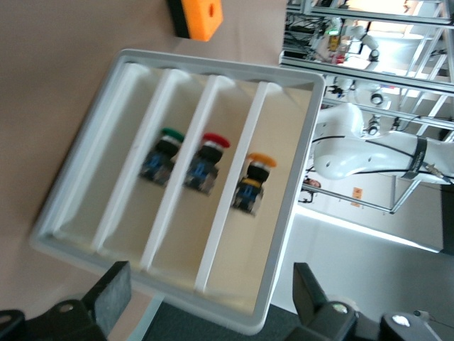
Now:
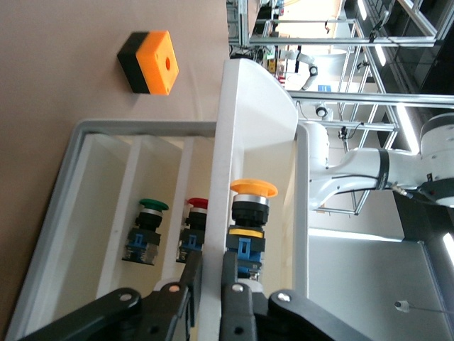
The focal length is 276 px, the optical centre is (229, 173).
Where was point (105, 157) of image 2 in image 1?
[139, 86]
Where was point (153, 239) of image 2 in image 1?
[167, 164]
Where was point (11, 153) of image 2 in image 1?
[60, 63]
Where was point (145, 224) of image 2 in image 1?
[163, 150]
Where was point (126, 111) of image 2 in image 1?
[166, 52]
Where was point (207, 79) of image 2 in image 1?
[255, 41]
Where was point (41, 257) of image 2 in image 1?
[74, 158]
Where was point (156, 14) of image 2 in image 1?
out of view
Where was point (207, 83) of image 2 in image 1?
[255, 45]
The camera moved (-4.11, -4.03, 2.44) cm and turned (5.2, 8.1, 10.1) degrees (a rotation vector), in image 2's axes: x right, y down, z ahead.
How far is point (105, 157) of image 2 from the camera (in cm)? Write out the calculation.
In image 1: (139, 86)
Lens distortion: small
With the camera's turn undone = (139, 86) rotated by (-5.2, -8.1, -10.1) degrees = (84, 129)
Shift in y = 129 - 157 = -28 px
Pixels from centre = 129 - 173 = -44 px
Depth = (focal length · move down - pixels from centre · move ahead) / shift = (276 · (-4.03) - (-44) · 2.44) / (-28) = (-1112.28 - (-107.36)) / (-28) = -1004.92 / (-28) = 35.9 cm
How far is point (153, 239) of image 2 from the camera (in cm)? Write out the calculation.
In image 1: (167, 164)
Lens distortion: small
With the camera's turn undone = (167, 164) rotated by (-5.2, -8.1, -10.1) degrees = (126, 204)
Shift in y = 204 - 239 = -35 px
Pixels from centre = 204 - 173 = 31 px
Depth = (focal length · move down - pixels from centre · move ahead) / shift = (276 · (-4.03) - 31 · 2.44) / (-35) = (-1112.28 - 75.64) / (-35) = -1187.92 / (-35) = 33.9 cm
